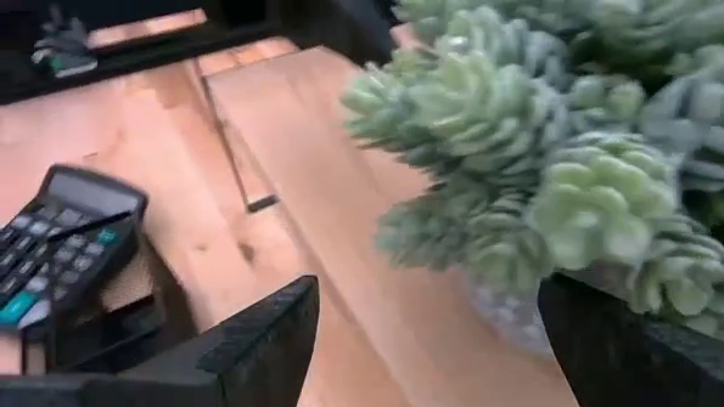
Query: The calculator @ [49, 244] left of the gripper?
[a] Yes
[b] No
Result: a
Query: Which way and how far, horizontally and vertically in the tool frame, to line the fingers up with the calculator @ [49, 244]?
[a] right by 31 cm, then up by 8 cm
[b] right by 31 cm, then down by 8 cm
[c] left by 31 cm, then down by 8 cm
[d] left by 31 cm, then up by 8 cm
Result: c
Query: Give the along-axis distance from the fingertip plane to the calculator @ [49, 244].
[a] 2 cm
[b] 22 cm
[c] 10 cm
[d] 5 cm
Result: b
